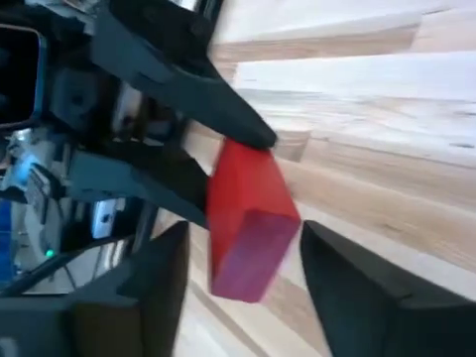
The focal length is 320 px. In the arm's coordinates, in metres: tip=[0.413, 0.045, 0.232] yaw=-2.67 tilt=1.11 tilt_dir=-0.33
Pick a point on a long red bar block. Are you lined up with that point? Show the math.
Long red bar block: pixel (254, 221)
Going straight down, the gripper lands at: (248, 235)
Gap right in the image ≈ 0.020 m
Gap up in the image ≈ 0.000 m
Image right, in the arm's axes = (cos(yaw), sin(yaw)) = (cos(-2.67), sin(-2.67)) = (-0.891, -0.454)
Image up, in the arm's axes = (-sin(yaw), cos(yaw)) = (0.454, -0.891)
Move = gap right × image right + gap up × image up = 0.020 × (-0.891, -0.454) + 0.000 × (0.454, -0.891) = (-0.018, -0.009) m
Target = tip + move = (0.413, 0.045) + (-0.018, -0.009) = (0.395, 0.036) m
Length of the move = √((-0.018)² + (-0.009)²) = 0.02012 m
Lined up (within 0.02 m)? 0.02012 ≥ 0.02, so no
